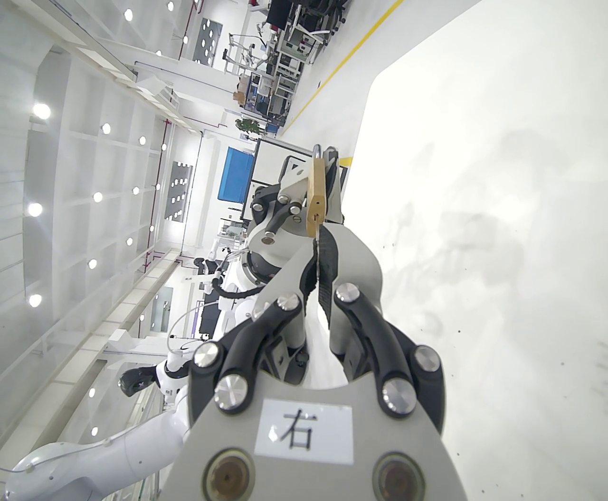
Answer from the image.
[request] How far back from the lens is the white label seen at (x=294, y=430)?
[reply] 5.6 centimetres
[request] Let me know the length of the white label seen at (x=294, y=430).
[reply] 2.4 centimetres
